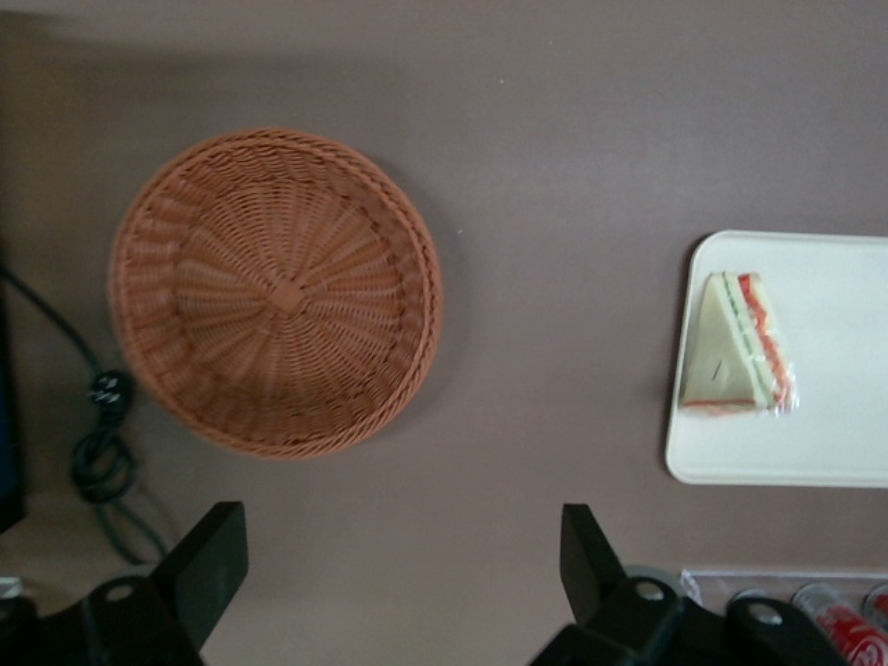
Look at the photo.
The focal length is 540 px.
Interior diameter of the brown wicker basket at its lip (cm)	27.5
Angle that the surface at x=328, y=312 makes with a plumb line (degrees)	90
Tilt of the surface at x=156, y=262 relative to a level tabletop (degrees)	53
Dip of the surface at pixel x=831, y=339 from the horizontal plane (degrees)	0
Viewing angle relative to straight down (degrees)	11
